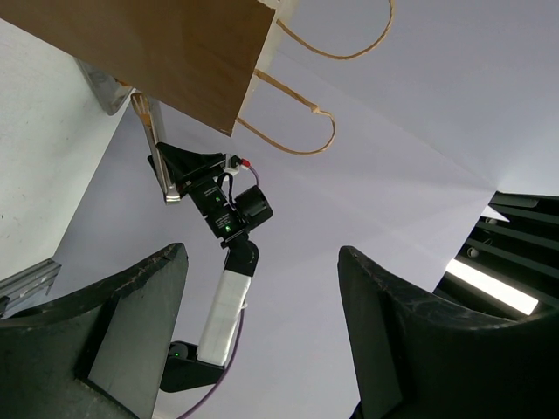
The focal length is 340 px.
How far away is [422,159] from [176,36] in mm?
843

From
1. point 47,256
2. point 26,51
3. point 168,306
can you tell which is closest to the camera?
point 168,306

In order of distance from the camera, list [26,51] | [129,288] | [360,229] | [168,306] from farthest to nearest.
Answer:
[360,229] > [26,51] > [168,306] > [129,288]

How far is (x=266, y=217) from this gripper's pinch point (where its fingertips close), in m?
0.53

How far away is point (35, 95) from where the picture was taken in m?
0.47

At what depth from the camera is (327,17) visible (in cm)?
62.2

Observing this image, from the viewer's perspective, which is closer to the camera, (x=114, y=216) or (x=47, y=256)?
(x=47, y=256)

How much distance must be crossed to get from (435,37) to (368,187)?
0.44 metres

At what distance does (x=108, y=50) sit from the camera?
279mm

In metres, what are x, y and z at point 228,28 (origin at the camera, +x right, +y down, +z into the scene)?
(-0.026, -0.106, 0.196)

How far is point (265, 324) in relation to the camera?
95.4 centimetres

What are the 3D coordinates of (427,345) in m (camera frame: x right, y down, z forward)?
(0.029, 0.025, 0.064)

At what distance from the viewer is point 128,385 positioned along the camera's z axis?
90 millimetres

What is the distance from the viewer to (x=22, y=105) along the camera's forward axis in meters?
0.46

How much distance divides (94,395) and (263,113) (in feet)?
2.78

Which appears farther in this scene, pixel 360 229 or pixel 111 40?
pixel 360 229

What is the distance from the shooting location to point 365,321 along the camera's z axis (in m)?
0.10

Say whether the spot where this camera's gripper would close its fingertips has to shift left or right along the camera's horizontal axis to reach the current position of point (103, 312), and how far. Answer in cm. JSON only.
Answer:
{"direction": "left", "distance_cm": 3.3}

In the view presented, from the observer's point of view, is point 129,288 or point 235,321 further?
point 235,321

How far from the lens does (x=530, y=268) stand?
2.07 m

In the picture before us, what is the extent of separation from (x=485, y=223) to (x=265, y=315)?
2.22 m

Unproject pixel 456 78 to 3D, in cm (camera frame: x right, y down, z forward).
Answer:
(32.7, -24.1, 60.5)

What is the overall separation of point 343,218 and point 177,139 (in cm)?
47.9

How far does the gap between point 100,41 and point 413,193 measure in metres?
0.85

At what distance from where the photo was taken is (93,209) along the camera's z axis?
2.813 ft

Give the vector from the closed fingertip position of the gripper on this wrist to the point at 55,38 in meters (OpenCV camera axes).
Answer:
(-0.193, -0.176, 0.160)

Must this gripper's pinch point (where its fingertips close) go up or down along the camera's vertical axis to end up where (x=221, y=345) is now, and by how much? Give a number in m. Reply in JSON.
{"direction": "down", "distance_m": 0.231}
